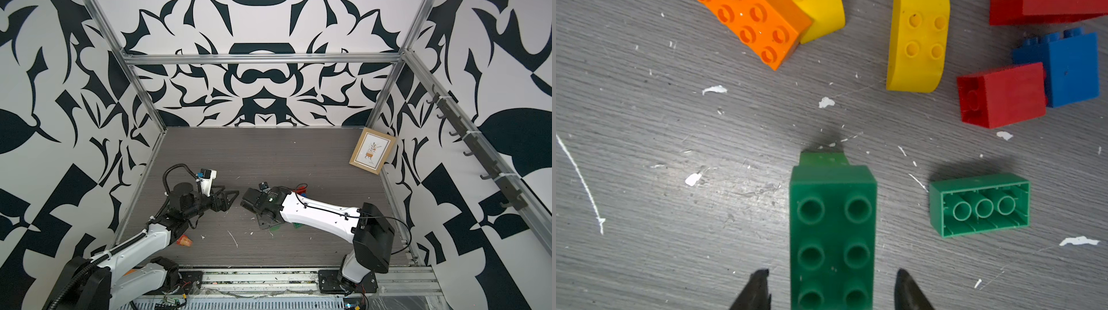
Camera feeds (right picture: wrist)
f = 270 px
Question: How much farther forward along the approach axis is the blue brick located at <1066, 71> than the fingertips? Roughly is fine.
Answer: Approximately 10cm.

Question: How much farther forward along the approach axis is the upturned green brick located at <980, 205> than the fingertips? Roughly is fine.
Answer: Approximately 9cm.

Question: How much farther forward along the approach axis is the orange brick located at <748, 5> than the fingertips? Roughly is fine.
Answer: Approximately 10cm.

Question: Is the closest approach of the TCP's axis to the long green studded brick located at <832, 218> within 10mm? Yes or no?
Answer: No.

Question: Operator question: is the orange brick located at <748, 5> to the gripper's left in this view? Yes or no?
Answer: Yes.

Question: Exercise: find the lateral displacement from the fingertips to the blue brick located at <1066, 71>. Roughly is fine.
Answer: Right: 14cm.

